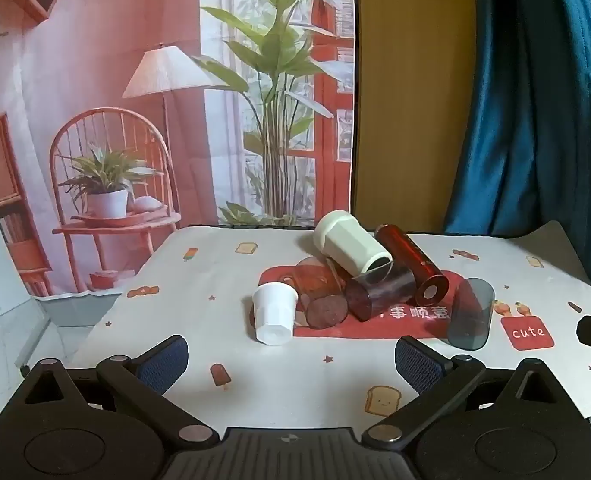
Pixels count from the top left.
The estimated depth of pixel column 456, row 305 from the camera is 40.4 cm.
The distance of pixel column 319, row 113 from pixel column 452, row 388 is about 75.7 cm.
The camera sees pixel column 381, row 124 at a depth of 70.0 cm.
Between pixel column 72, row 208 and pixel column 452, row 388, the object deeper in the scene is pixel column 72, row 208.
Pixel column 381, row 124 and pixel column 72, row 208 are 92.3 cm apart.
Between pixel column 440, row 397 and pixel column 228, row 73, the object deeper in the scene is pixel column 228, row 73.
